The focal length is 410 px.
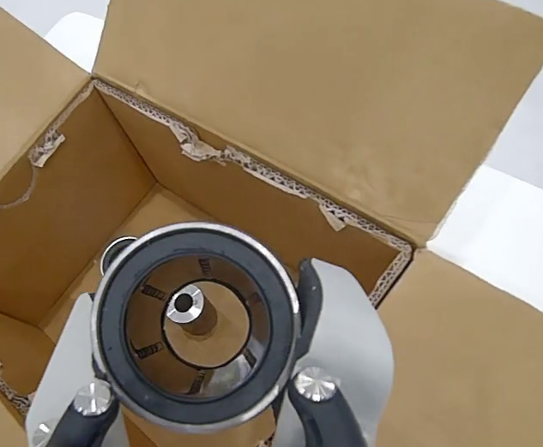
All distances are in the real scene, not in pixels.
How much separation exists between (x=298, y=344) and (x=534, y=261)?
1.246 feet

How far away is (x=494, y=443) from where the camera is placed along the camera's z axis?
0.189 metres

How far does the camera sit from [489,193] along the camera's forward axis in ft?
1.436

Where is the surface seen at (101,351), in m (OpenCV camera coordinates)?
(-0.041, 0.030, 0.089)

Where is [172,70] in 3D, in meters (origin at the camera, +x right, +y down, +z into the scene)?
(-0.076, -0.113, 0.315)

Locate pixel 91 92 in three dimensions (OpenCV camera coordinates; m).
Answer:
(-0.158, -0.114, 0.354)

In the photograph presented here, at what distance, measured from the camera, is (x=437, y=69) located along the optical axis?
240mm

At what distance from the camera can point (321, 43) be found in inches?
10.46

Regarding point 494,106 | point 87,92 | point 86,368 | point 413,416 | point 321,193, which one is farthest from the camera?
point 87,92

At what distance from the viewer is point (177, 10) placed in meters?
0.310

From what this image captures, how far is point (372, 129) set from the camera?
0.834 ft

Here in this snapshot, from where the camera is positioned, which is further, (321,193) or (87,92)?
(87,92)

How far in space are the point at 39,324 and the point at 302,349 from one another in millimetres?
427

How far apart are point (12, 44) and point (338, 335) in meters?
0.399

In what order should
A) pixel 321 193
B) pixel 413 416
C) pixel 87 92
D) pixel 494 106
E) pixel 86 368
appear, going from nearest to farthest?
pixel 86 368, pixel 413 416, pixel 494 106, pixel 321 193, pixel 87 92

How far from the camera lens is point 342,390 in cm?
8.5

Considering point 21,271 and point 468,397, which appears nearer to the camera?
point 468,397

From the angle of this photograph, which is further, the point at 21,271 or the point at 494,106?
the point at 21,271

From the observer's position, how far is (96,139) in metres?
0.379

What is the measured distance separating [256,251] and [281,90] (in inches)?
7.82

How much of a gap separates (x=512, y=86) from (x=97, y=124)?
0.319 meters

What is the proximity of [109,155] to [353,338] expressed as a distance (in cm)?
37.3

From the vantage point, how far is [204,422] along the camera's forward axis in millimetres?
90
